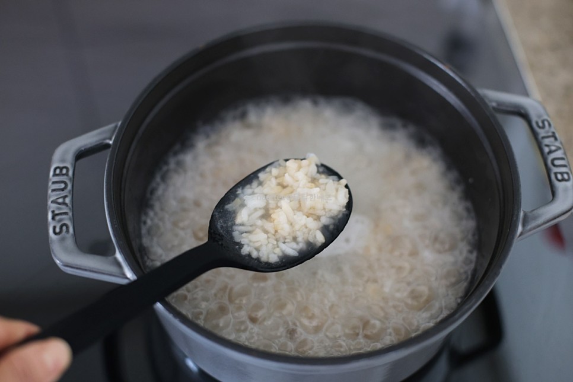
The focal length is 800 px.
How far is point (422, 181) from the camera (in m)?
0.579
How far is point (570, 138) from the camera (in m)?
0.641
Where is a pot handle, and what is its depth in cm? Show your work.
Position in the image: (66, 215)
Edge pixels: (71, 140), (84, 276)
Apparent size = sqrt((84 - 71)**2 + (276 - 140)**2) = 137 px
Real size ~ 7.5 cm
Depth = focal length * real size / apparent size = 800 * 7.5 / 137 = 43.8 cm
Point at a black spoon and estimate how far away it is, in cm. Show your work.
Position in the image: (182, 273)
Edge pixels: (6, 349), (348, 190)
Apparent size = sqrt((348 - 6)**2 + (349 - 190)**2) = 377 px
Real size ~ 20.1 cm
Depth = focal length * real size / apparent size = 800 * 20.1 / 377 = 42.7 cm
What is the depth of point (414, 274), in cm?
52.7
